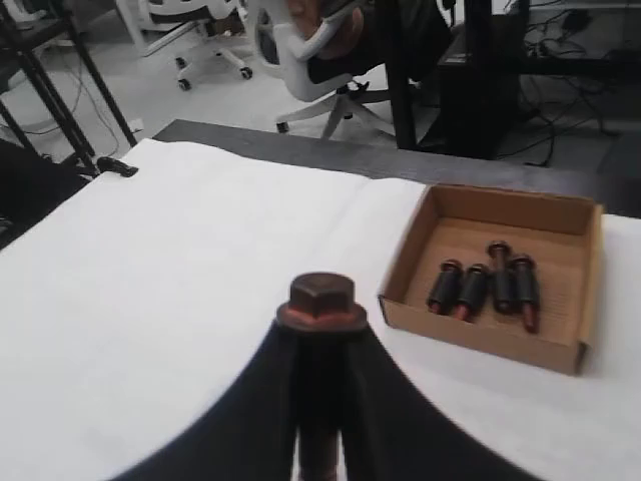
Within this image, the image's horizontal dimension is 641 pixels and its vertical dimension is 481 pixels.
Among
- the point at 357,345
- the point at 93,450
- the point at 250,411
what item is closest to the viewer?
the point at 250,411

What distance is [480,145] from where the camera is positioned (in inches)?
66.92

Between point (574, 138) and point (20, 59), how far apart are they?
2.020 m

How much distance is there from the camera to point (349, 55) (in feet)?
5.467

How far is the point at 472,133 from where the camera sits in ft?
5.529

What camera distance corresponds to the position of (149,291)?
532 millimetres

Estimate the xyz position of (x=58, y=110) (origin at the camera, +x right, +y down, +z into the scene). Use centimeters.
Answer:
(-105.6, -43.4, 199.9)

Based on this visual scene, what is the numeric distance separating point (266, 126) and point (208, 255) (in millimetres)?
1848

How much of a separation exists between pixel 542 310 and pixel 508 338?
62 mm

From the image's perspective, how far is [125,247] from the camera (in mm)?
602

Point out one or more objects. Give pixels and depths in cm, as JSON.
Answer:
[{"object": "rusty hex-head bolt", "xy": [323, 302], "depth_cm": 10.9}]

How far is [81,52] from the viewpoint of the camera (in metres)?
2.016

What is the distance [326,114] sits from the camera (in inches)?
88.10

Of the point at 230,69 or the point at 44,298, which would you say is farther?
the point at 230,69

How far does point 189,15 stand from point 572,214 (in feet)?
8.514

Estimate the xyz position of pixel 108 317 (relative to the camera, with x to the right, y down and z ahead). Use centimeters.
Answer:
(-22.1, 10.3, 51.7)

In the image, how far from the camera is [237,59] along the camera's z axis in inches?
112.20

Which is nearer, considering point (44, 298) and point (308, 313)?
point (308, 313)
